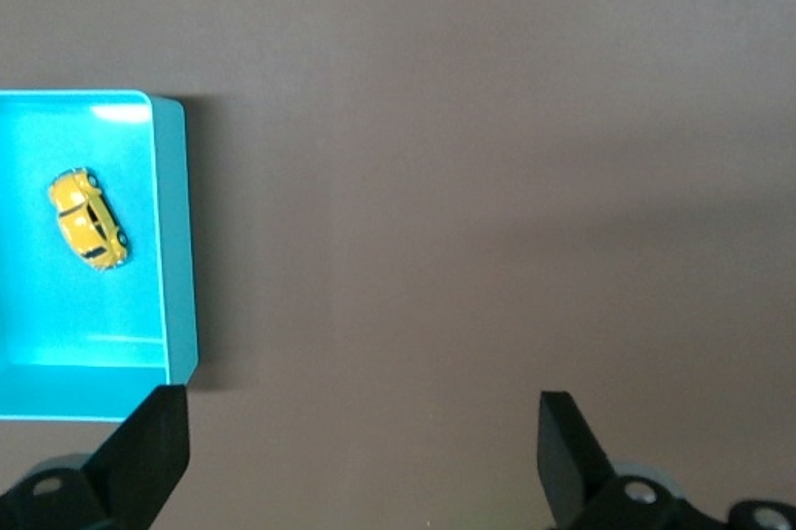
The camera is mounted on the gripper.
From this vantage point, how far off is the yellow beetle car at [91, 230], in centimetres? That's 61.7 centimetres.
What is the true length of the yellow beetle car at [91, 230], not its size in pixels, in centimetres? My estimate is 10.8 centimetres.
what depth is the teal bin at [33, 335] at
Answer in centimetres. The teal bin at [33, 335] sits about 67.6 centimetres away.
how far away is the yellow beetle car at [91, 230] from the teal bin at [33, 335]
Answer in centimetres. They're about 16.8 centimetres apart.
